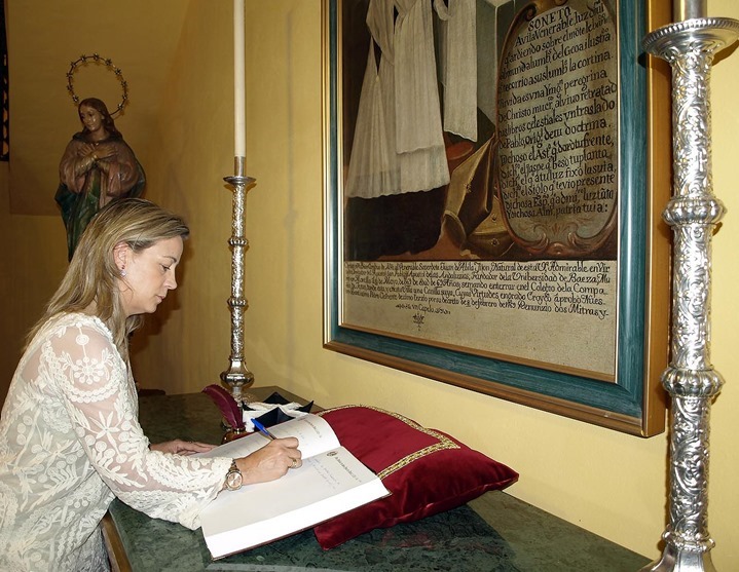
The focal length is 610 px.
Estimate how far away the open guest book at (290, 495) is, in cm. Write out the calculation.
Edges: (205, 544), (382, 481)
Physical span ≈ 29.7 cm
Apparent span = √((382 − 205)² + (544 − 481)²) = 188 px
Distance from the camera = focal length × physical span ÷ apparent span = 610 × 29.7 ÷ 188 = 96.4 cm
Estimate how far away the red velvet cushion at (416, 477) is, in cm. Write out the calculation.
Edges: (315, 539), (517, 473)
Physical span ≈ 36.6 cm
Apparent span = √((517 − 315)² + (539 − 473)²) = 213 px
Distance from the camera = focal length × physical span ÷ apparent span = 610 × 36.6 ÷ 213 = 104.8 cm
